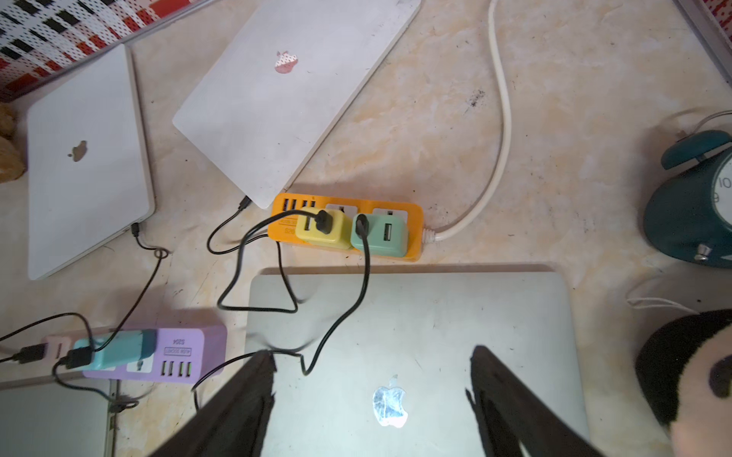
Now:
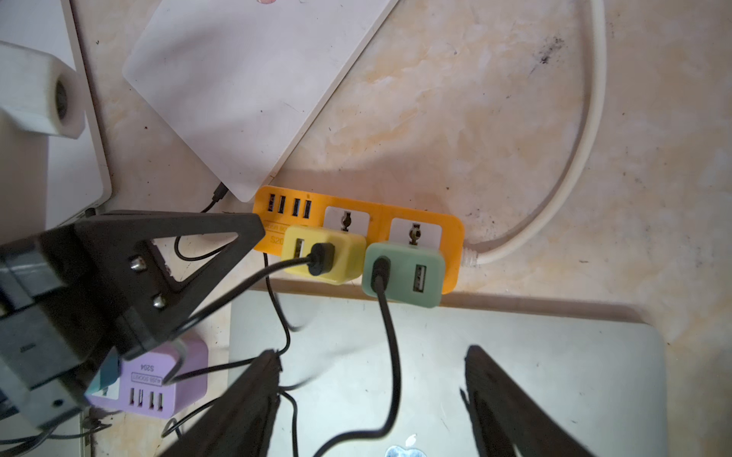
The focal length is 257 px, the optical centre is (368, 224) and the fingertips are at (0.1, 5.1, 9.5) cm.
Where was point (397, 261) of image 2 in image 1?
[372, 220]
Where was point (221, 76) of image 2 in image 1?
[248, 122]
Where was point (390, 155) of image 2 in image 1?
[372, 170]
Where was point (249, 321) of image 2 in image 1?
[264, 300]
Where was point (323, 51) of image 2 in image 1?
[323, 103]
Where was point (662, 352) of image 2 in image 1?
[568, 292]
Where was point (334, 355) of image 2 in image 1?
[332, 318]
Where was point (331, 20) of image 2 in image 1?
[329, 83]
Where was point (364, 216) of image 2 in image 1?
[353, 208]
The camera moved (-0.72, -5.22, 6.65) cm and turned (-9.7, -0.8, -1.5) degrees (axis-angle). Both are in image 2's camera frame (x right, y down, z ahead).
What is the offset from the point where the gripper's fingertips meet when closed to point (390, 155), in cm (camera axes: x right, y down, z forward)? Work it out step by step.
Match in image 1: (372, 170)
Lens distortion: small
Without the rotation = (372, 170) rotated by (9.7, 0.8, 1.5) degrees = (378, 123)
Shift in y = 123 - 155 = -32 px
Pixels from centre = 123 - 224 = -101 px
Depth = (focal length * move down - pixels from centre * move ahead) / shift = (257 * (-5.22) - (-101) * 6.65) / (-32) = (-1341.54 - (-671.65)) / (-32) = -669.89 / (-32) = 20.9 cm
Right of the camera: about 1.9 cm
Down from the camera: about -5.3 cm
From the fingertips = (right, down, depth) - fingertips = (1.9, -5.3, 20.9) - (0.1, 5.1, 9.5) = (1.8, -10.4, 11.4) cm
Between the fingers? no
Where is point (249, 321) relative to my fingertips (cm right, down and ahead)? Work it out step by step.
Match in image 1: (264, 300)
Lens distortion: small
Without the rotation = (264, 300) rotated by (9.7, 0.8, 1.5) degrees = (270, 252)
Shift in y = 252 - 321 = -69 px
Pixels from centre = 252 - 224 = 28 px
Depth = (focal length * move down - pixels from centre * move ahead) / shift = (257 * (-5.22) - 28 * 6.65) / (-69) = (-1341.54 - 186.2) / (-69) = -1527.74 / (-69) = 22.1 cm
Right of the camera: about -10.3 cm
Down from the camera: about 7.9 cm
From the fingertips = (right, down, depth) - fingertips = (-10.3, 7.9, 22.1) - (0.1, 5.1, 9.5) = (-10.4, 2.8, 12.6) cm
Between the fingers? no
